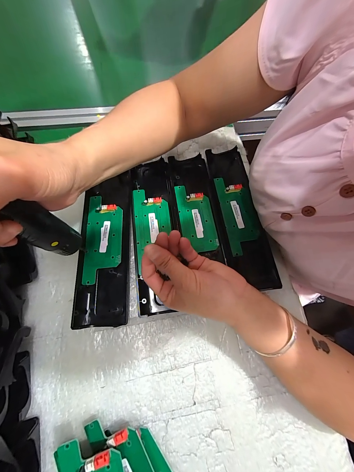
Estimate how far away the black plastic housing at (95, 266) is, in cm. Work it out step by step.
Opposite edges: (103, 182), (99, 327)
True span ~ 21.7 cm
Span in the image = sqrt((103 - 99)**2 + (327 - 182)**2) = 145 px
Focal length ~ 180 px
Depth = focal length * true span / span in the image = 180 * 21.7 / 145 = 26.9 cm
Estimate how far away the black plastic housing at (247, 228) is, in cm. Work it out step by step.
Opposite edges: (220, 152), (261, 291)
True span ~ 23.3 cm
Span in the image = sqrt((261 - 220)**2 + (291 - 152)**2) = 145 px
Depth = focal length * true span / span in the image = 180 * 23.3 / 145 = 28.9 cm
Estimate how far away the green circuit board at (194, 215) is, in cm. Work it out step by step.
Opposite edges: (184, 186), (198, 253)
True span ~ 10.9 cm
Span in the image = sqrt((198 - 184)**2 + (253 - 186)**2) = 68 px
Depth = focal length * true span / span in the image = 180 * 10.9 / 68 = 28.9 cm
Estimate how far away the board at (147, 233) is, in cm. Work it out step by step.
Opposite edges: (134, 190), (140, 275)
True span ~ 13.2 cm
Span in the image = sqrt((140 - 134)**2 + (275 - 190)**2) = 85 px
Depth = focal length * true span / span in the image = 180 * 13.2 / 85 = 28.0 cm
